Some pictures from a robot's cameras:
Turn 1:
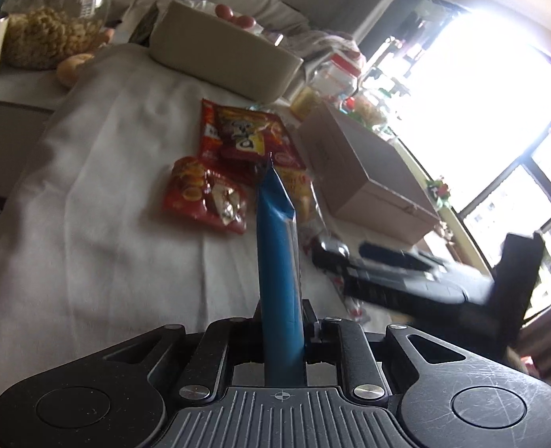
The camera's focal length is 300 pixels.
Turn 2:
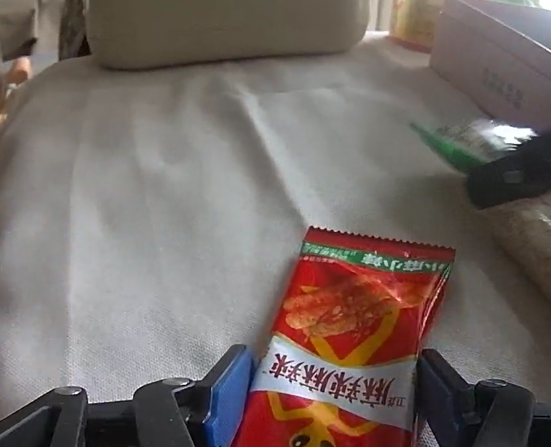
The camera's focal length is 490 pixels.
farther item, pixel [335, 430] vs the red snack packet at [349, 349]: The red snack packet at [349, 349]
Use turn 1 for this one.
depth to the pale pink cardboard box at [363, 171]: 33.3 centimetres
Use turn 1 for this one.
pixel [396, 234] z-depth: 41.9 centimetres
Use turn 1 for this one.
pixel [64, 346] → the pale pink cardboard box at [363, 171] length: 33.1 centimetres
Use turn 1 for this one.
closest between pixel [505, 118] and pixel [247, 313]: Pixel [247, 313]
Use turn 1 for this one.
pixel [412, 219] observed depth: 40.1 centimetres
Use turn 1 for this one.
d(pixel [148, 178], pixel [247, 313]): 13.7 centimetres
